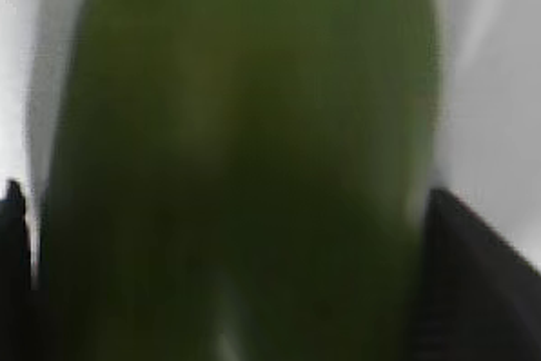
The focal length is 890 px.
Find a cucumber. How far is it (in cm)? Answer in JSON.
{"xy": [249, 118], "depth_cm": 9.4}
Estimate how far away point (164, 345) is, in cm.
9.7
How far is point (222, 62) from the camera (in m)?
0.094
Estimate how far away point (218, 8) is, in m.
0.094
